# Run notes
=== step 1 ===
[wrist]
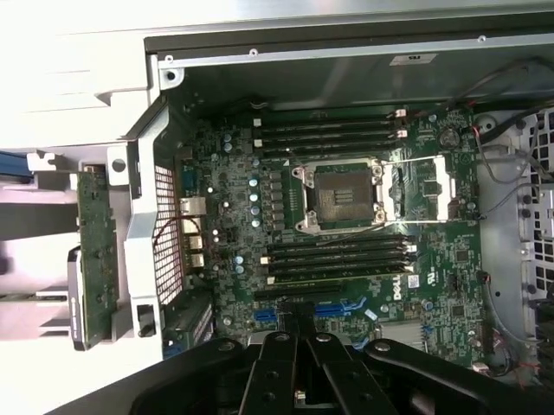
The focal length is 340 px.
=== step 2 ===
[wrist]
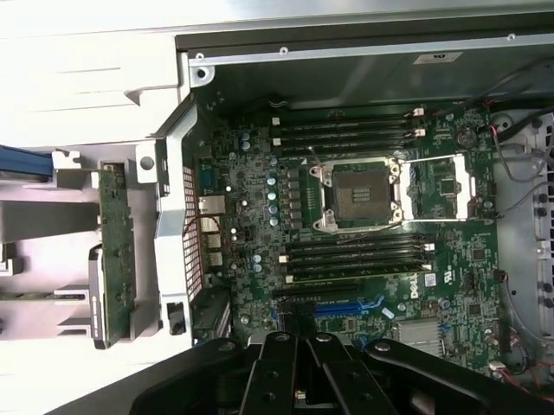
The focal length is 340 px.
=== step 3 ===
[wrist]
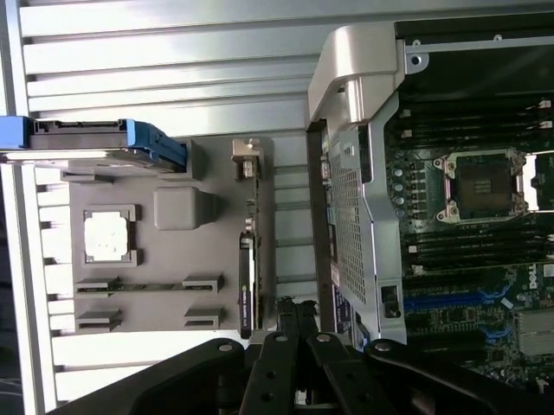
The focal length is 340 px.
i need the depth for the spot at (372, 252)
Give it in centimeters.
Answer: Along the camera's viewing axis, the spot at (372, 252) is 20.5 centimetres out.
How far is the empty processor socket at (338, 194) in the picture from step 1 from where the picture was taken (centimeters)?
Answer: The distance from the camera to the empty processor socket at (338, 194) in the picture from step 1 comes out to 34.9 centimetres.
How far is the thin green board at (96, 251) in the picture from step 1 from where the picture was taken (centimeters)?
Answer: The depth of the thin green board at (96, 251) in the picture from step 1 is 30.6 centimetres.
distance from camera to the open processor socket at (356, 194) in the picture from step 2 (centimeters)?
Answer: The distance from the camera to the open processor socket at (356, 194) in the picture from step 2 comes out to 34.9 centimetres.
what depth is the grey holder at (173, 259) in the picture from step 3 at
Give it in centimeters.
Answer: The grey holder at (173, 259) in the picture from step 3 sits 36.2 centimetres from the camera.
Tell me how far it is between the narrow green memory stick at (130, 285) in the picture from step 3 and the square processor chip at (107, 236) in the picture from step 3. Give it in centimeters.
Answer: The real-world distance between the narrow green memory stick at (130, 285) in the picture from step 3 and the square processor chip at (107, 236) in the picture from step 3 is approximately 5.6 centimetres.
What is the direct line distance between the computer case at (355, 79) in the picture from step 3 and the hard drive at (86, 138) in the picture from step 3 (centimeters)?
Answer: The estimated distance from the hard drive at (86, 138) in the picture from step 3 to the computer case at (355, 79) in the picture from step 3 is 17.2 centimetres.
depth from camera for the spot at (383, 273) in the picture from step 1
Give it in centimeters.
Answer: The distance from the camera to the spot at (383, 273) in the picture from step 1 is 34.4 centimetres.
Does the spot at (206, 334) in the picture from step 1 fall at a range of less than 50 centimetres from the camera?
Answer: yep
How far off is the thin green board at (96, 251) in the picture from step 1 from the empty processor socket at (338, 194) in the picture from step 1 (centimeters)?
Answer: The segment joining the empty processor socket at (338, 194) in the picture from step 1 and the thin green board at (96, 251) in the picture from step 1 has a length of 23.5 centimetres.
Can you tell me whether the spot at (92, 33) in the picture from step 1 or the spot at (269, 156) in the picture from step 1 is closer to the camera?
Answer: Between the spot at (92, 33) in the picture from step 1 and the spot at (269, 156) in the picture from step 1, the one more in the foreground is the spot at (92, 33) in the picture from step 1.
